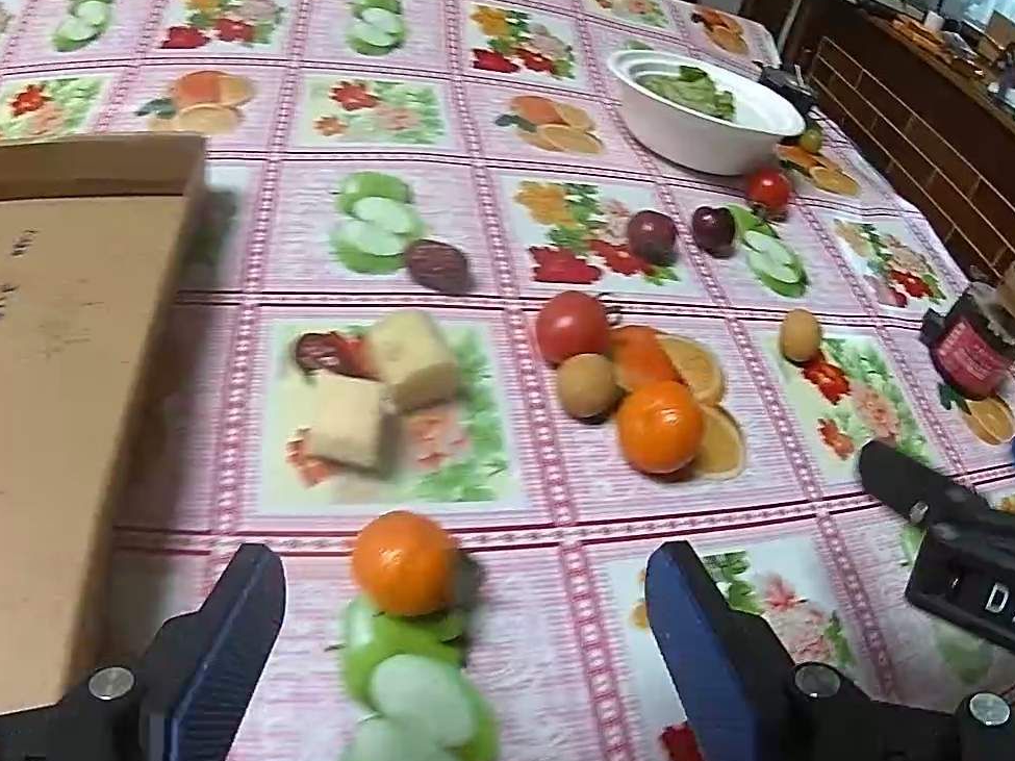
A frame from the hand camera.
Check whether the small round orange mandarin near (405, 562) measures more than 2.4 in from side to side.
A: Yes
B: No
B
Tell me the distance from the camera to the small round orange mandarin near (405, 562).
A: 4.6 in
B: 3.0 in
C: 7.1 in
C
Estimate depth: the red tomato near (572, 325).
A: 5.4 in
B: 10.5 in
B
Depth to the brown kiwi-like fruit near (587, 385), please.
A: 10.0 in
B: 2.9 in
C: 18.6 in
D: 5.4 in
A
